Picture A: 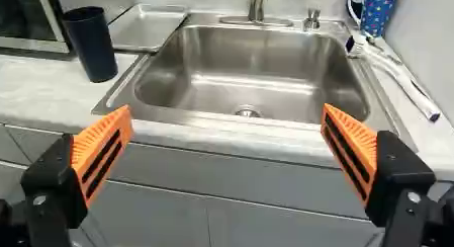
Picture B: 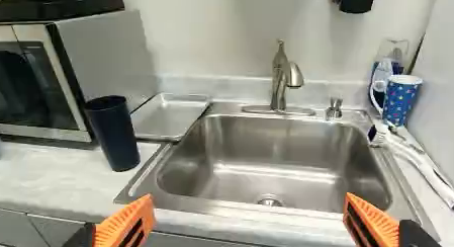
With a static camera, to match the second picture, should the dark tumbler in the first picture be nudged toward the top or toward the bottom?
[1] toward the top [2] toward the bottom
2
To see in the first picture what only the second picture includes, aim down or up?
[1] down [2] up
2
